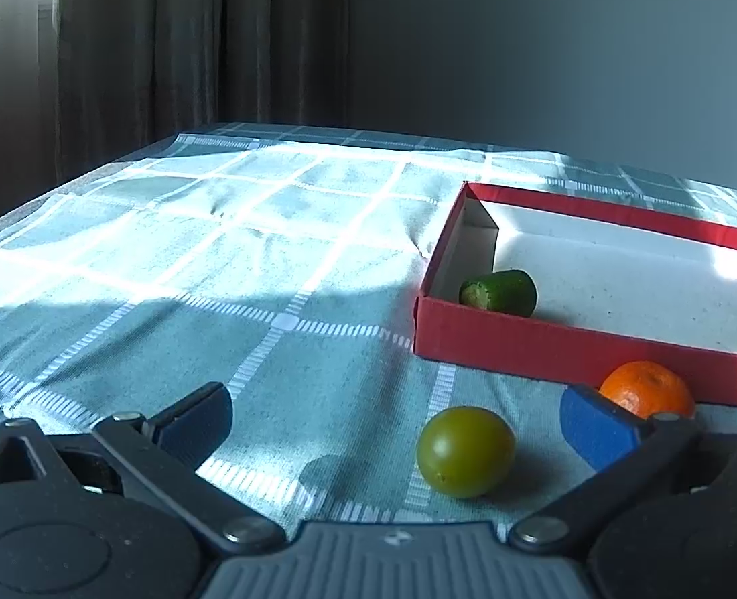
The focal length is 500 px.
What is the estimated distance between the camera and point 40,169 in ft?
2.257

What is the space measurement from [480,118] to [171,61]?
757 millimetres

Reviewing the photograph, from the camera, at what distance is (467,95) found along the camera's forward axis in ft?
3.837

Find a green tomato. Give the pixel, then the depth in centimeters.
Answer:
[465, 451], 15.8 centimeters

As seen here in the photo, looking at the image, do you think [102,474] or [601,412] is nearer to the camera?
[102,474]

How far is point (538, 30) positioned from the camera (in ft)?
3.323

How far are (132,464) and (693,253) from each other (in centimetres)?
40.6

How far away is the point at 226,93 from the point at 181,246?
768 mm

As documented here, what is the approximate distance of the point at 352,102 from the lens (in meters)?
1.324

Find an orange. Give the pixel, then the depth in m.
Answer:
(648, 389), 0.177 m

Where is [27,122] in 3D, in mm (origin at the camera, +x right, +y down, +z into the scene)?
(-571, -278, 646)

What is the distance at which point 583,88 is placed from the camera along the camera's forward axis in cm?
102.2

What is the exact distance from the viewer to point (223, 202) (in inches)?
16.09

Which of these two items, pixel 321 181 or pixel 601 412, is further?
pixel 321 181

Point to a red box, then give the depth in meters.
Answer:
[606, 364], 0.210 meters

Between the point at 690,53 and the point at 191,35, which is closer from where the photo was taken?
the point at 191,35

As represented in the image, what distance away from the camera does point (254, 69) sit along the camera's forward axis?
95.9 centimetres

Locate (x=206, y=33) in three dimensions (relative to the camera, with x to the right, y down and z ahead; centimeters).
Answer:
(-32.2, -50.7, 83.5)

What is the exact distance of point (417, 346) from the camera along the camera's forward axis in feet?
0.779

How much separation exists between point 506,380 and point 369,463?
0.084 m
